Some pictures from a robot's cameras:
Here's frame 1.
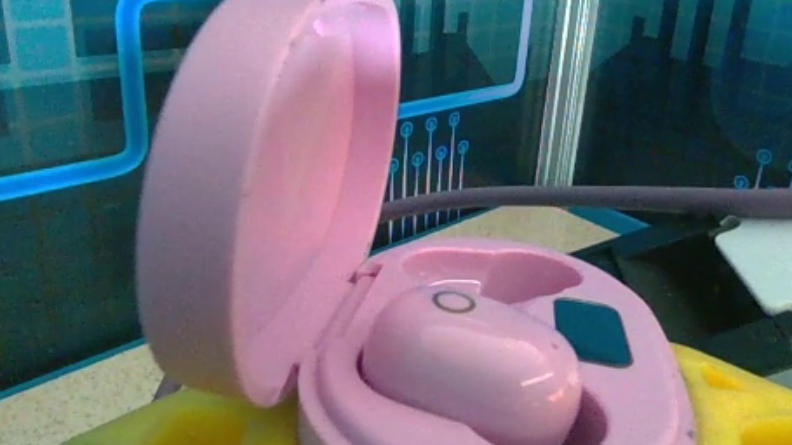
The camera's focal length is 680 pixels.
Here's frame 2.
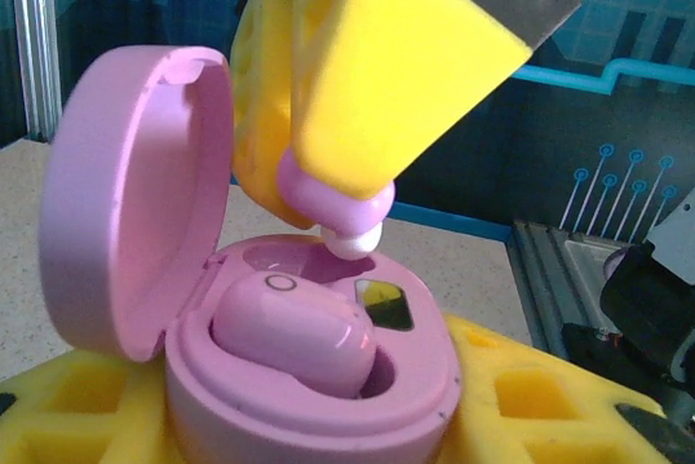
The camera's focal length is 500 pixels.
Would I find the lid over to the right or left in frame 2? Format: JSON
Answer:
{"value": "left"}
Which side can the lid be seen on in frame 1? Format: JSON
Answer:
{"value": "left"}
